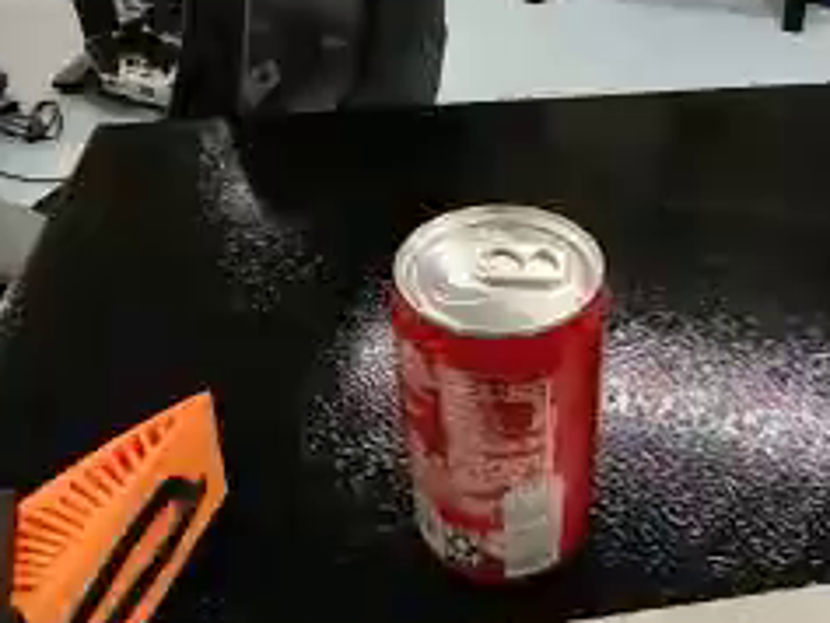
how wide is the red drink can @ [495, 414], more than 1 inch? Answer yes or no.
Yes
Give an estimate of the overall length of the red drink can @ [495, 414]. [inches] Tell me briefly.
Roughly 4.6 inches at its longest.
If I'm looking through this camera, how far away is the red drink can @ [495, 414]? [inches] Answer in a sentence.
That's 8.7 inches.
